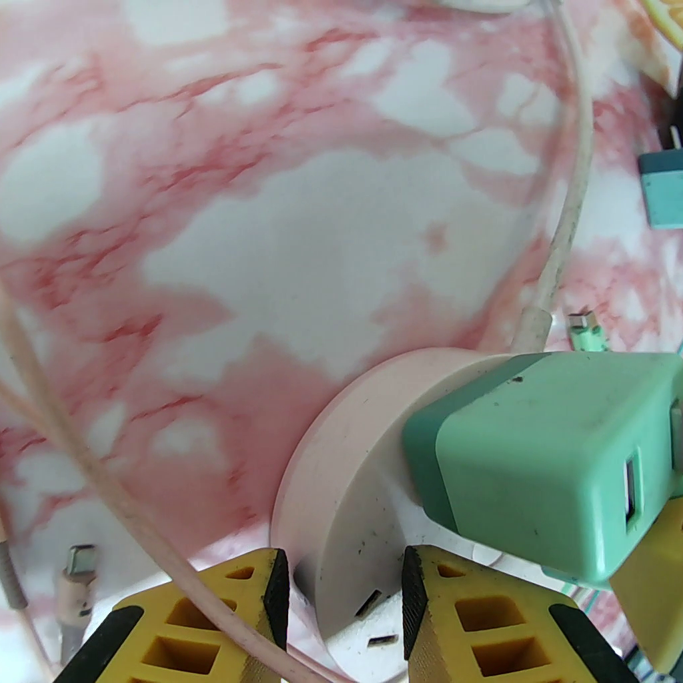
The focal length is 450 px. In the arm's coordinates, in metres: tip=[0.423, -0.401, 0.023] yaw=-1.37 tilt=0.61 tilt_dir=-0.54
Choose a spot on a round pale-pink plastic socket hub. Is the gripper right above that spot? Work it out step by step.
Round pale-pink plastic socket hub: pixel (341, 467)
Spot straight below the gripper: (317, 551)
Gap right in the picture ≈ 0.003 m
Gap up in the picture ≈ 0.021 m
Picture right, in the arm's axes = (cos(yaw), sin(yaw)) = (cos(-1.37), sin(-1.37)) = (0.199, -0.980)
Picture up, in the arm's axes = (-sin(yaw), cos(yaw)) = (0.980, 0.199)
Move = gap right × picture right + gap up × picture up = 0.003 × (0.199, -0.980) + 0.021 × (0.980, 0.199) = (0.021, 0.001) m
Target = tip + move = (0.423, -0.401) + (0.021, 0.001) = (0.444, -0.400) m
Length of the move = √(0.021² + 0.001²) = 0.021 m
Lined up (within 0.02 m)? 0.021 ≥ 0.02, so no
